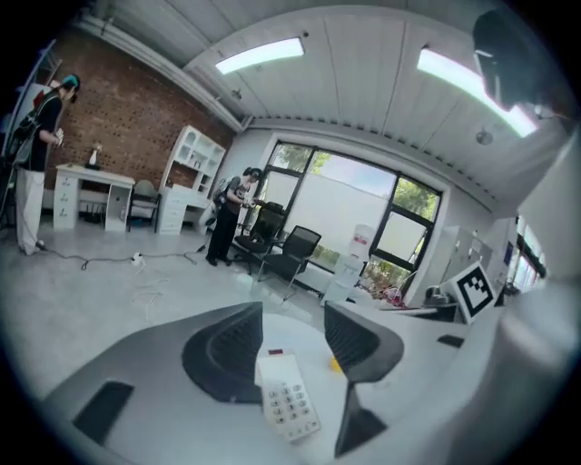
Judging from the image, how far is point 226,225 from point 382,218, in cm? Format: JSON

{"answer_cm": 257.3}

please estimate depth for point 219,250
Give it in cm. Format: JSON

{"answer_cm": 195.9}

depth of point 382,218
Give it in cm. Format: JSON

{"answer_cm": 218.8}

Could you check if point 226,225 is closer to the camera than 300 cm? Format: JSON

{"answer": true}

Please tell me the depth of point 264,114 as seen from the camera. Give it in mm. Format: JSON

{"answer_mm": 2417}

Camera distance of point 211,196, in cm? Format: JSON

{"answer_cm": 305.7}

